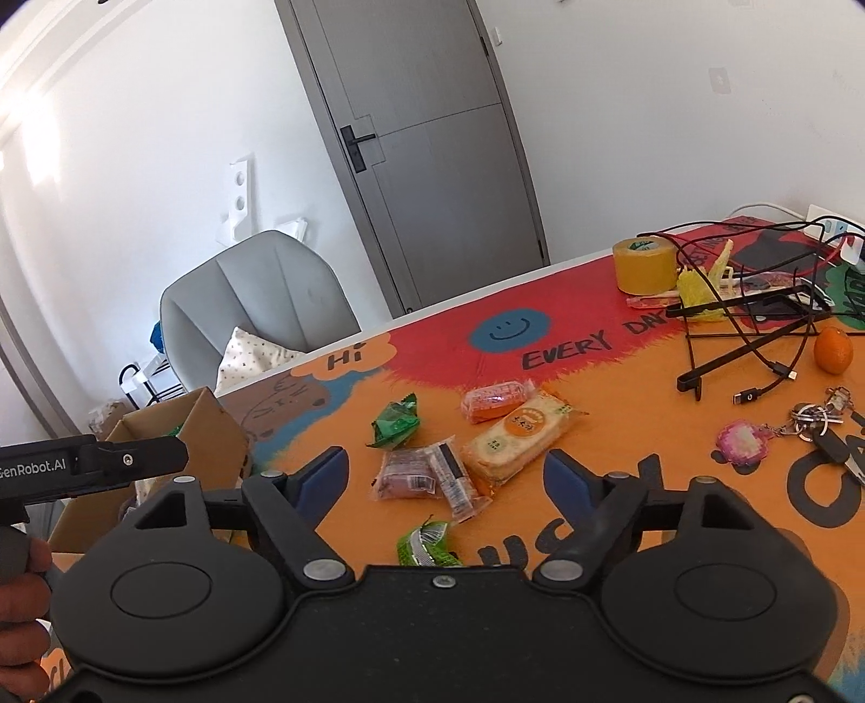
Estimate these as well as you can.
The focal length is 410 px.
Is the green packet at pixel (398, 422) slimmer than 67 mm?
yes
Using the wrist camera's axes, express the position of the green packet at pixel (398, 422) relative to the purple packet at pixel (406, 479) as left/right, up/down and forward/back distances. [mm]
10 left, then 35 up, then 46 forward
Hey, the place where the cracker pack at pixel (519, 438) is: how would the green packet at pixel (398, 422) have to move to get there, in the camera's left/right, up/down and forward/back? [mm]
92 right, then 5 down, then 46 back
